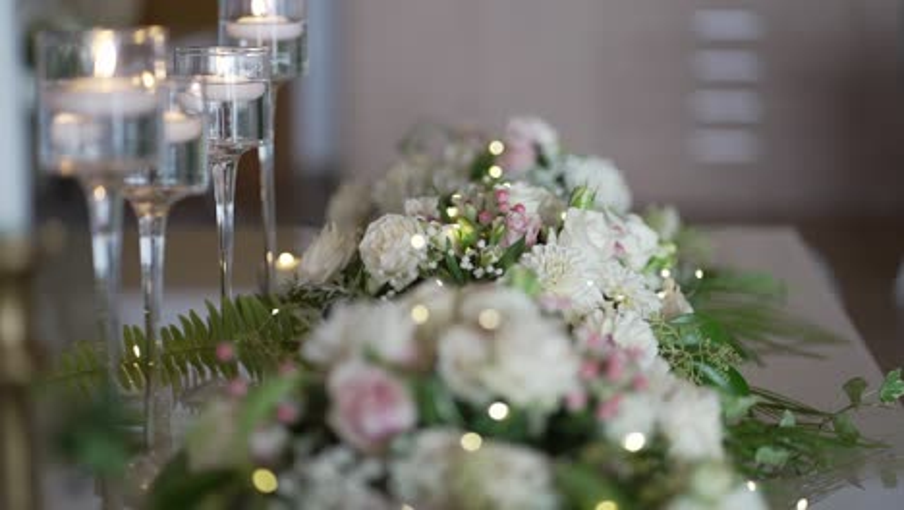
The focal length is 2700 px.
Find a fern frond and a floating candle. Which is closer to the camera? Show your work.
Fern frond: pixel (196, 346), depth ≈ 234.4 cm
Floating candle: pixel (103, 97), depth ≈ 190.4 cm
Compare the depths: 190.4 < 234.4
Answer: floating candle
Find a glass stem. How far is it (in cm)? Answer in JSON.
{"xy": [153, 327], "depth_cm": 209.9}
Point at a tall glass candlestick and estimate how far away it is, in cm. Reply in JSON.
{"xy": [151, 228], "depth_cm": 211.9}
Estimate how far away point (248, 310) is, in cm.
233.8
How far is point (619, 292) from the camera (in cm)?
231.3
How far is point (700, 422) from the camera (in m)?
1.81
